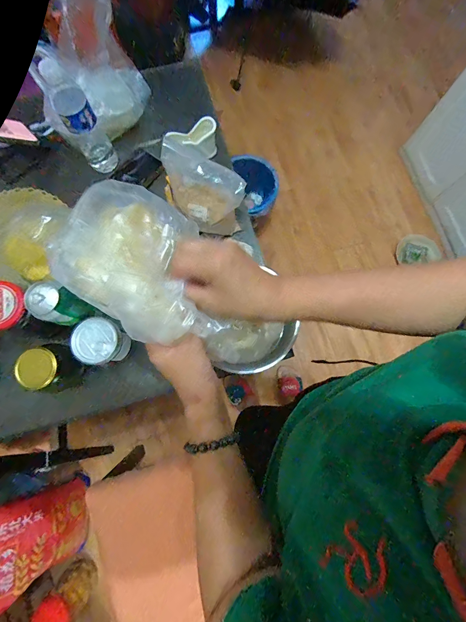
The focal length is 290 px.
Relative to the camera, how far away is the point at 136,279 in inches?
11.68

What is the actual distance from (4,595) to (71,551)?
0.21 meters

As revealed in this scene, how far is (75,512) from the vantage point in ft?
3.58

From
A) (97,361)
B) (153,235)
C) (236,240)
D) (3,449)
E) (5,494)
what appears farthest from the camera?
(5,494)

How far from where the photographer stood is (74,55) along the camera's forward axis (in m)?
0.59

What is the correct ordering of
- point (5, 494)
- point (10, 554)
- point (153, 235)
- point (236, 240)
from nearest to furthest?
1. point (153, 235)
2. point (236, 240)
3. point (10, 554)
4. point (5, 494)

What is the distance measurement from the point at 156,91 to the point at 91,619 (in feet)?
5.97

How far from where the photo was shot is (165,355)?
338 millimetres

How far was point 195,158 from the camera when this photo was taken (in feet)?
1.70

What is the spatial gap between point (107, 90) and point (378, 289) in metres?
0.71

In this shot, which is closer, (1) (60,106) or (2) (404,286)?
(2) (404,286)

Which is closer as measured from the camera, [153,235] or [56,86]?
[153,235]

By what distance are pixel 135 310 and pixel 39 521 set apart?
113.2cm

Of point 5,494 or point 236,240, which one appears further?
point 5,494

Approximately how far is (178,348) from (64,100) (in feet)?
1.76

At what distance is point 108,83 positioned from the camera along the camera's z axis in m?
0.64

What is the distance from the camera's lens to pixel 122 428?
1.26 metres

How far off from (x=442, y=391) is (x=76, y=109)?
2.317 ft

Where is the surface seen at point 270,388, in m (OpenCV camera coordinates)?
(0.170, 0.349, 1.315)

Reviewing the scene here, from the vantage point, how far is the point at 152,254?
300 mm

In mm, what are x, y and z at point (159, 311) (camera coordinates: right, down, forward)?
(-78, 0, 309)

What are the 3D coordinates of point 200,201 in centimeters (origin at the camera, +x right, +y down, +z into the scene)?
(-6.5, -21.8, 58.0)

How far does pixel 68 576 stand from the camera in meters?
1.06
